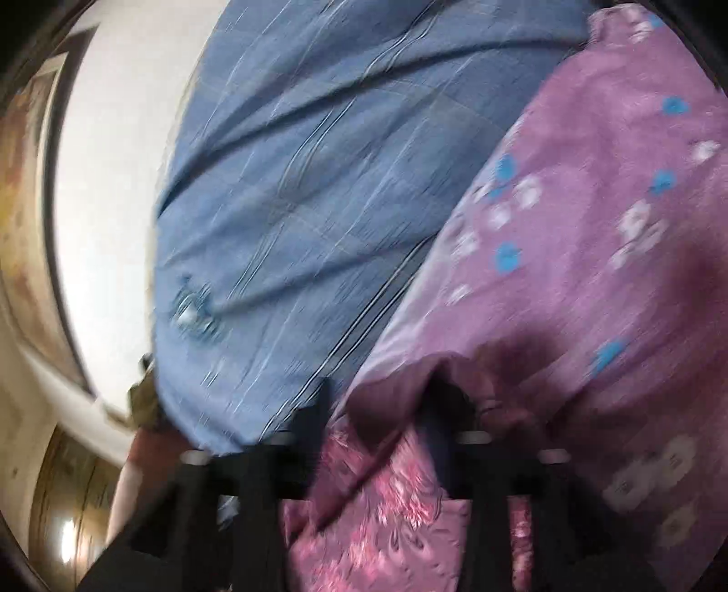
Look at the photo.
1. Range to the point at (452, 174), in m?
0.189 m from the camera.
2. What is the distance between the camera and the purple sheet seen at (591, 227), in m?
Depth: 0.109 m.
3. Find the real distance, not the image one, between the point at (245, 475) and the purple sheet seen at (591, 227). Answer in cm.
They're about 18.5 cm apart.
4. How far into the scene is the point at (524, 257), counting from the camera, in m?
It's roughly 0.155 m from the lens.
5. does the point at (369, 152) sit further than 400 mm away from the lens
No
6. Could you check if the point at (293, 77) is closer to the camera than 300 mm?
Yes
